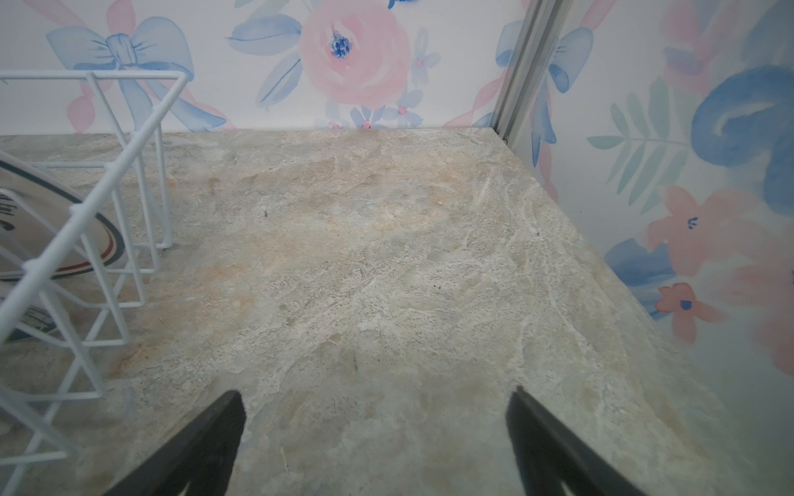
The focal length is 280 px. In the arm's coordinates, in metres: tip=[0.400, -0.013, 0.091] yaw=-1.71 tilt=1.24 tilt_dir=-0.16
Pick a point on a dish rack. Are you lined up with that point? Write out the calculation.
Dish rack: at (97, 200)
Where the gripper would land if lowered straight down: (365, 457)
Error right in the picture ≈ -0.100 m
Error up in the picture ≈ 0.054 m
Picture right, in the arm's axes = (cos(yaw), sin(yaw)) = (cos(-1.71), sin(-1.71)) = (-0.139, -0.990)
Picture up, in the arm's axes = (-sin(yaw), cos(yaw)) = (0.990, -0.139)
Move = error right * picture right + error up * picture up = -0.100 * (-0.139, -0.990) + 0.054 * (0.990, -0.139) = (0.067, 0.091) m
Target = tip + move = (0.400, -0.013) + (0.067, 0.091) = (0.467, 0.078) m
Length of the move = sqrt(0.067^2 + 0.091^2) = 0.113 m
Lined up (within 0.02 m)? 0.113 >= 0.02, so no
